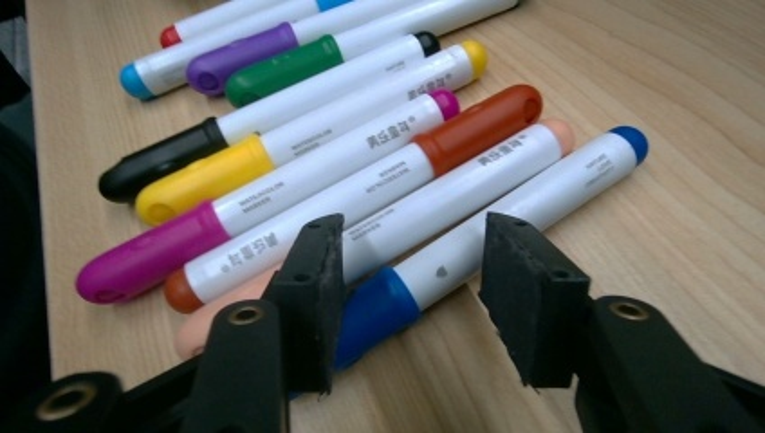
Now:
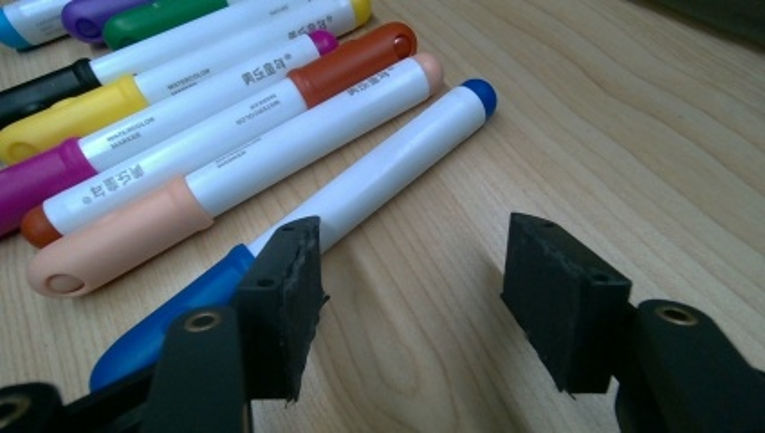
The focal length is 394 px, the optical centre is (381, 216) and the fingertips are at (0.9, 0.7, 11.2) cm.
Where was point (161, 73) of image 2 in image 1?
[285, 132]
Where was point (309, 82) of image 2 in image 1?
[436, 146]
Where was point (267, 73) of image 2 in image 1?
[392, 136]
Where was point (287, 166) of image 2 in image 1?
[417, 237]
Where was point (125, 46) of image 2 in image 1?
[247, 103]
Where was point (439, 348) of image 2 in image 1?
out of view
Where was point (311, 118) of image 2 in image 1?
[441, 188]
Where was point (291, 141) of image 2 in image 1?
[423, 212]
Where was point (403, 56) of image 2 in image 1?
[531, 121]
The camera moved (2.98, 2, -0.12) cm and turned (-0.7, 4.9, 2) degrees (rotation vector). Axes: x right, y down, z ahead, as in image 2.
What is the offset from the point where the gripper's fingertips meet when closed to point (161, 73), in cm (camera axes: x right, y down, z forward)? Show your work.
Match in image 1: (285, 132)
Lens distortion: small
Corrected for the turn = (285, 132) rotated by (0.7, -4.9, -2) degrees = (245, 129)
Disparity in x = 245 - 161 = 84 px
Pixels from centre = 245 - 381 = -136 px
Depth = (focal length · move right - pixels from centre · move ahead) / disparity = (394 · 2.98 - (-136) · (-0.12)) / 84 = (1174.12 - 16.32) / 84 = 1157.8 / 84 = 13.8 cm
Right of the camera = (x - centre x) · depth / focal length = (161 - 381) · 13.8 / 394 = -7.7 cm
Down from the camera = (y - centre y) · depth / focal length = (73 - 216) · 13.8 / 394 = -5.0 cm
Offset = (right, down, depth) - fingertips = (-7.7, -5.0, 13.8) - (0.9, 0.7, 11.2) = (-8.6, -5.7, 2.6) cm
Is that point where the fingertips would close? no
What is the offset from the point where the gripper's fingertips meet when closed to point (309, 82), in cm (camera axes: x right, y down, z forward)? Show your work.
Match in image 1: (436, 146)
Lens distortion: small
Corrected for the turn = (436, 146) rotated by (0.7, -4.9, -2) degrees = (400, 140)
Disparity in x = 400 - 309 = 91 px
Pixels from centre = 400 - 381 = 19 px
Depth = (focal length · move right - pixels from centre · move ahead) / disparity = (394 · 2.98 - 19 · (-0.12)) / 91 = (1174.12 - (-2.28)) / 91 = 1176.4 / 91 = 12.9 cm
Right of the camera = (x - centre x) · depth / focal length = (309 - 381) · 12.9 / 394 = -2.4 cm
Down from the camera = (y - centre y) · depth / focal length = (82 - 216) · 12.9 / 394 = -4.4 cm
Offset = (right, down, depth) - fingertips = (-2.4, -4.4, 12.9) - (0.9, 0.7, 11.2) = (-3.3, -5.1, 1.7) cm
Is that point where the fingertips would close? no
